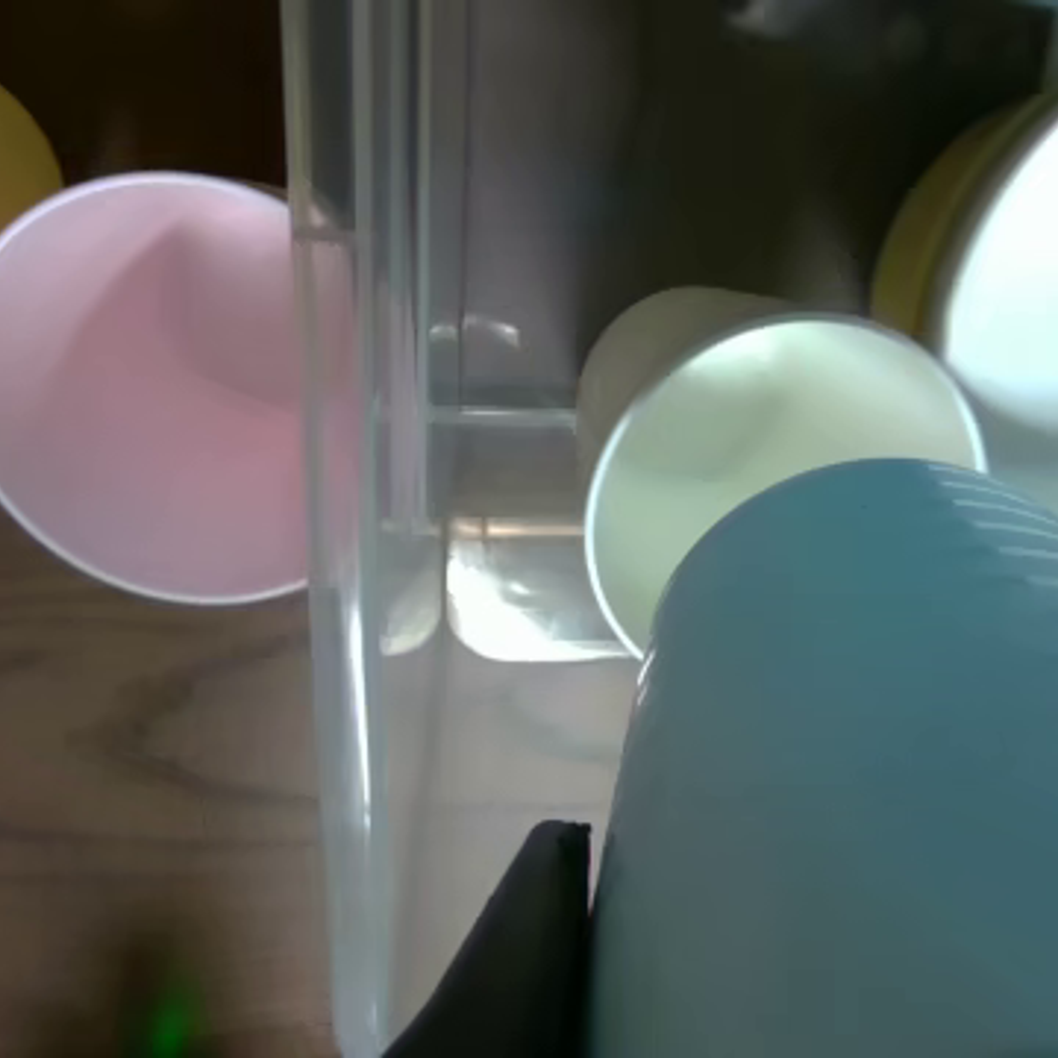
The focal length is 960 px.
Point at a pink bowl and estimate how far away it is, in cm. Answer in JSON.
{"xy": [121, 351], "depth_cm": 19.9}
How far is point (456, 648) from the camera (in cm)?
28.6
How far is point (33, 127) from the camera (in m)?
0.208
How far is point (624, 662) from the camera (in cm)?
29.6
